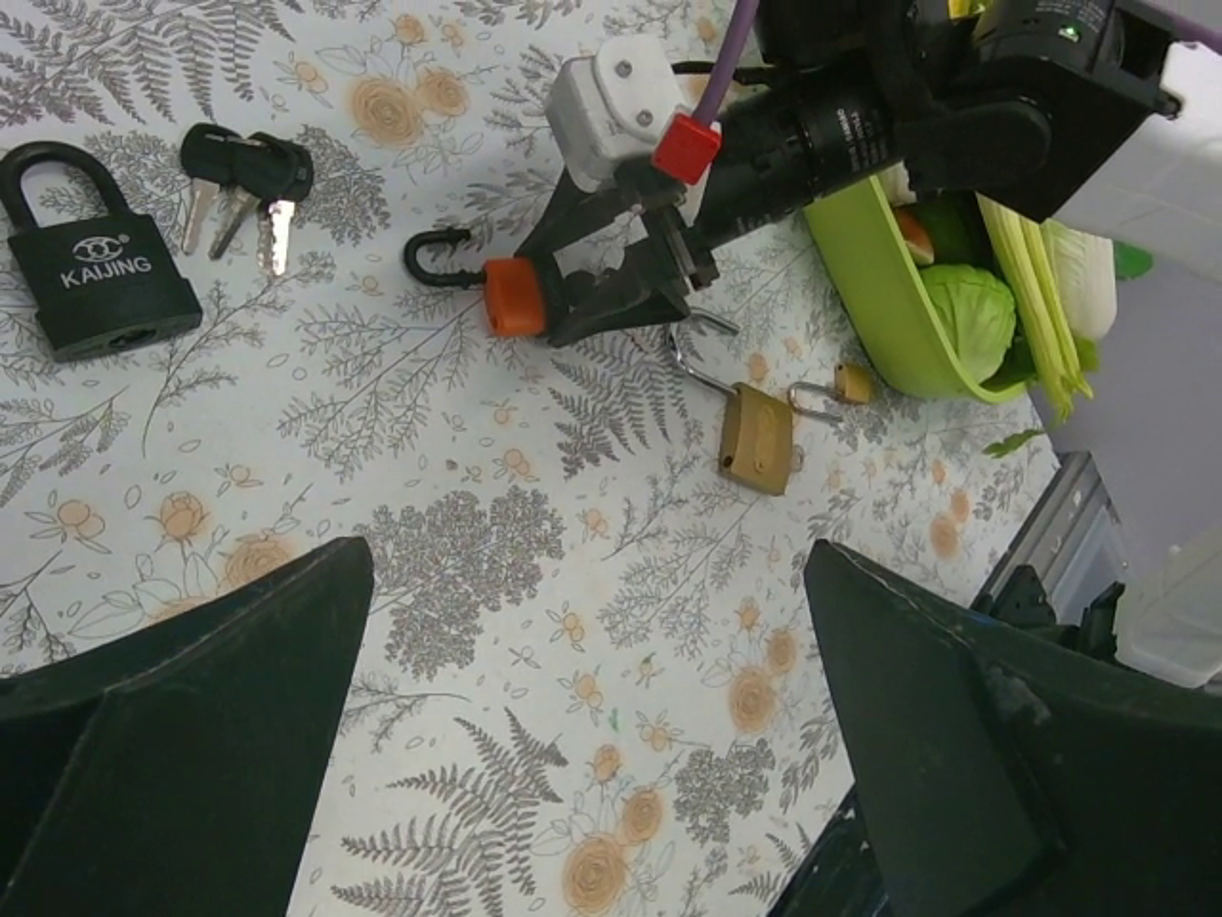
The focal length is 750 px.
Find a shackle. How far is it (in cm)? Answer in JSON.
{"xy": [73, 153], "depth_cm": 30.8}
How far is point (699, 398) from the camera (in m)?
0.50
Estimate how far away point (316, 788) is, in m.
0.12
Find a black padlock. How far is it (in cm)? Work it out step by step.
Position in the image: (111, 295)
Endpoints: (53, 141), (132, 348)
Size in the image = √((132 - 53)² + (348 - 141)²) = 222 px
Physical size ≈ 9.1 cm
Depth = focal length × physical size / size in the image = 750 × 9.1 / 222 = 30.7 cm
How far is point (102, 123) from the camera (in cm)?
32.6
